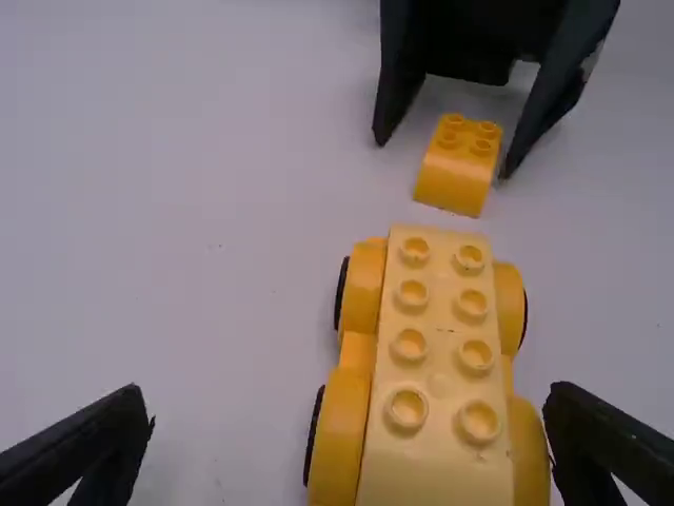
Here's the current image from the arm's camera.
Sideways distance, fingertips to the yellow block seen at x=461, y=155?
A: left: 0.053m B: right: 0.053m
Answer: B
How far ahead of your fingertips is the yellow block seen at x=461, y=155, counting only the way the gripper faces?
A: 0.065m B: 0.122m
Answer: B
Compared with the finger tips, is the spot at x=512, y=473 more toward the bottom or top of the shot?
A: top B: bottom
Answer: B
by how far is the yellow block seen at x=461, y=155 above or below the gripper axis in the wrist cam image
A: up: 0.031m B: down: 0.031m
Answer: A
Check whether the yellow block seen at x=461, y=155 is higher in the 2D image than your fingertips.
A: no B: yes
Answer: B
